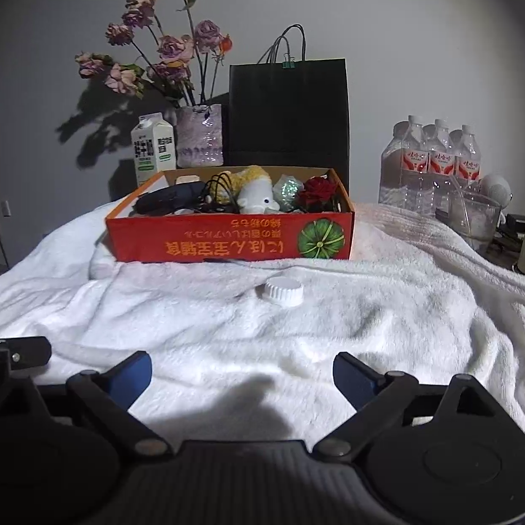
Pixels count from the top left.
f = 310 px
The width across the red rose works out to 1.8 inches.
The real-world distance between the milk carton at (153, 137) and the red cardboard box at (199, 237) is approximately 14.5 inches.
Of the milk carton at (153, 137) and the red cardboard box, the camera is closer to the red cardboard box.
